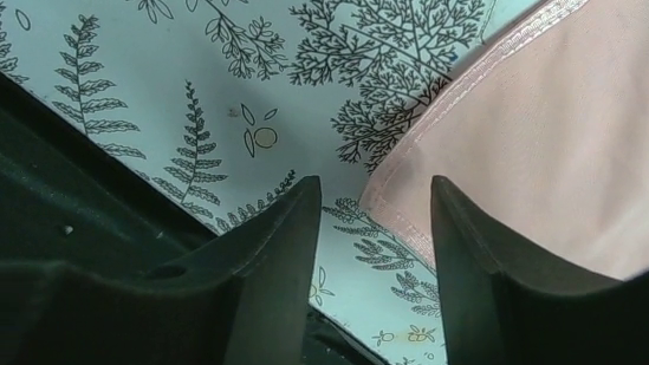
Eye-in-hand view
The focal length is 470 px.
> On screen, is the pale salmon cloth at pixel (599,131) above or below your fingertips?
above
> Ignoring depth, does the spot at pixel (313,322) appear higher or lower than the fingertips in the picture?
lower
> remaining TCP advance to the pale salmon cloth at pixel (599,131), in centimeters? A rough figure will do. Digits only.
3
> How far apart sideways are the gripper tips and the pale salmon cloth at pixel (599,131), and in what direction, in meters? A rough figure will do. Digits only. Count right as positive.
0.08
